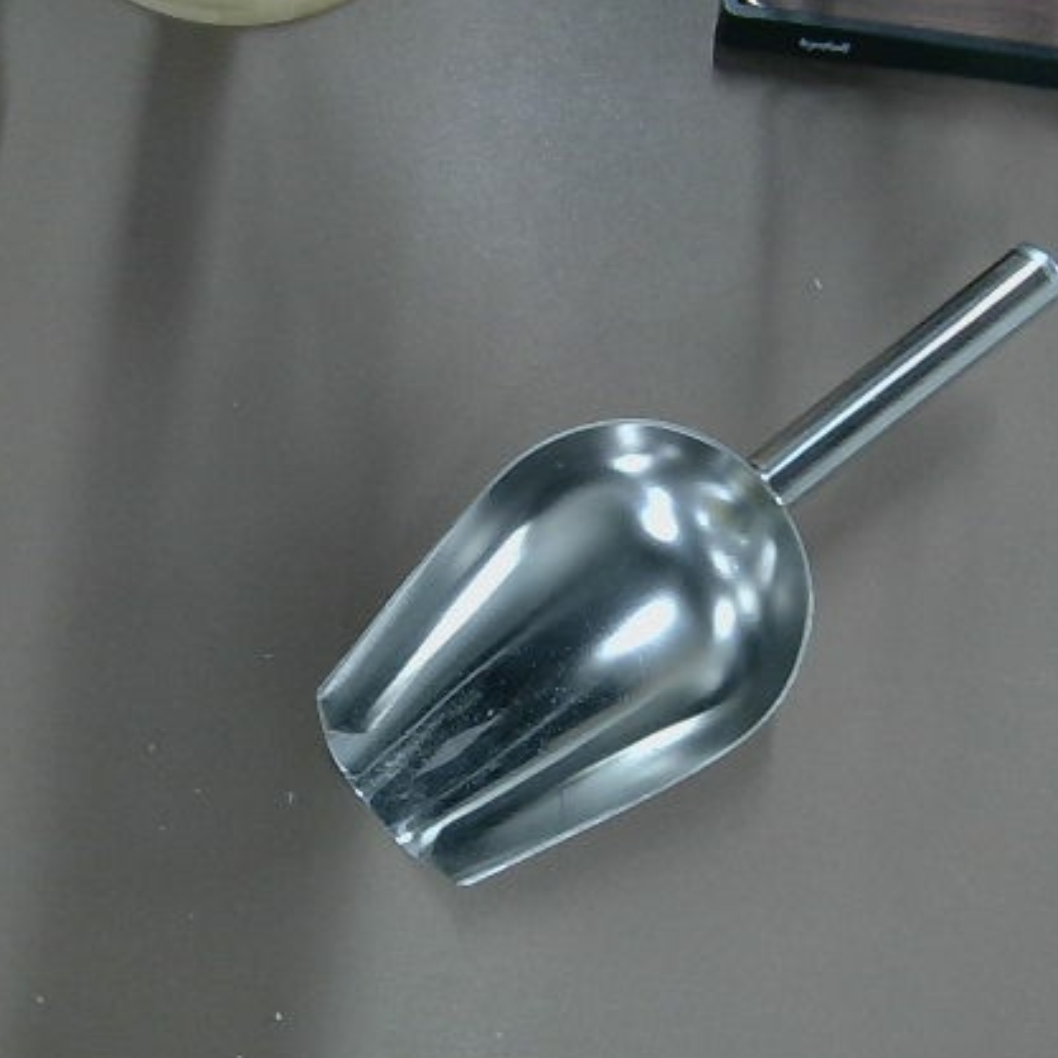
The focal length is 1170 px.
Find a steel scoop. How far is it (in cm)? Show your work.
Pixel: (567, 640)
Opposite edges: (369, 809), (1052, 262)
Span in pixels = √((1052 − 369)² + (809 − 262)²) = 875 px
Physical span ≈ 23.7 cm
Depth = focal length × physical span / span in pixels = 1170 × 23.7 / 875 = 31.7 cm
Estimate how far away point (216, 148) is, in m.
0.36
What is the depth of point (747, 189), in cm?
36.4
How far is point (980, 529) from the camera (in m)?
0.36
